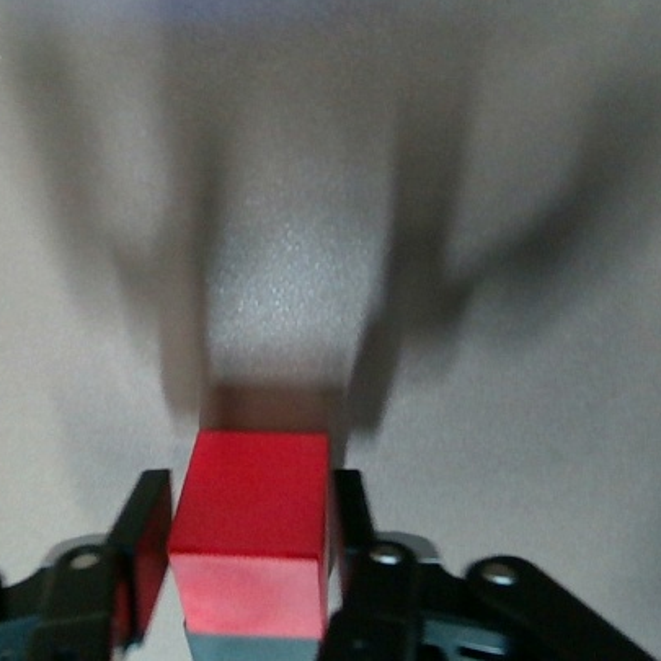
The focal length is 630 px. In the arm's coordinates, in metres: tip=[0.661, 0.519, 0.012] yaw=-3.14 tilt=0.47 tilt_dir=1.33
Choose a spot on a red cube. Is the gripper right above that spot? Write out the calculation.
Red cube: at (253, 516)
Where the gripper would land: (251, 501)
Offset right in the picture ≈ 0.004 m
Offset up in the picture ≈ 0.017 m, after correcting for the viewing angle (in raw pixels, the point is below the landing spot)
Picture right, in the arm's axes = (cos(yaw), sin(yaw)) = (cos(-3.14), sin(-3.14)) = (-1.000, -0.002)
Picture up, in the arm's axes = (-sin(yaw), cos(yaw)) = (0.002, -1.000)
Move = offset right * picture right + offset up * picture up = 0.004 * (-1.000, -0.002) + 0.017 * (0.002, -1.000) = (-0.004, -0.017) m
Goal = tip + move = (0.661, 0.519) + (-0.004, -0.017) = (0.657, 0.502) m
Length of the move = sqrt((-0.004)^2 + (-0.017)^2) = 0.017 m
Lined up (within 0.02 m)? 0.017 < 0.02, so yes
